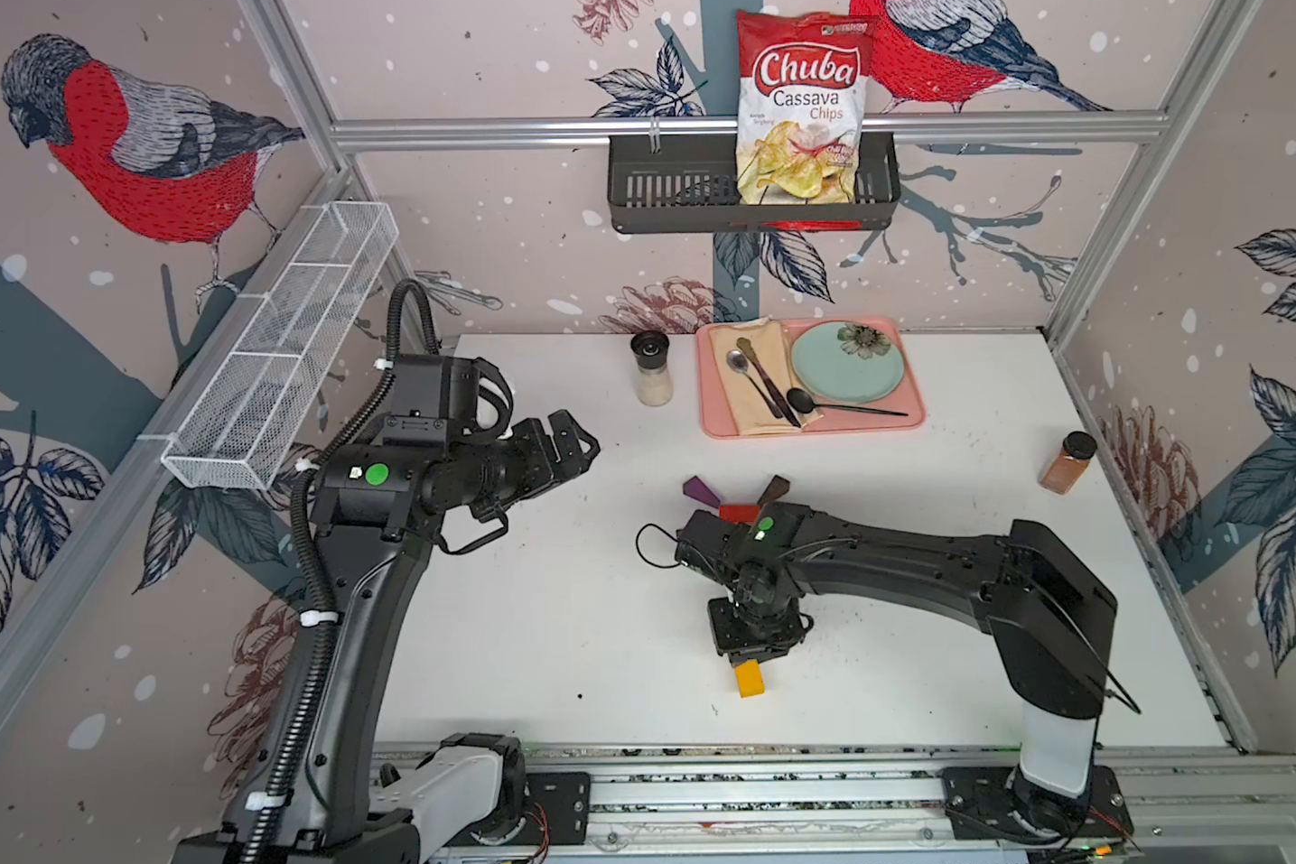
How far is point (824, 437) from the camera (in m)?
1.085
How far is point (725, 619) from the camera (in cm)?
74.4
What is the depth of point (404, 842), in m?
0.431
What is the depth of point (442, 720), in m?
0.809
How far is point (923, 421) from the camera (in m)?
1.097
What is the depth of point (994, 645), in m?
0.480
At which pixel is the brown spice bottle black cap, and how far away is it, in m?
(1061, 475), 0.976 m
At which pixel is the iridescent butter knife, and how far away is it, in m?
(789, 414), 1.104 m
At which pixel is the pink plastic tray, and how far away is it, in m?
(778, 377), 1.153 m
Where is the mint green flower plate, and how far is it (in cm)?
(831, 362), 117.4 cm
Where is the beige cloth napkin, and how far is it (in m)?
(750, 413), 1.106 m
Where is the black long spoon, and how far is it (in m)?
(799, 399), 1.108 m
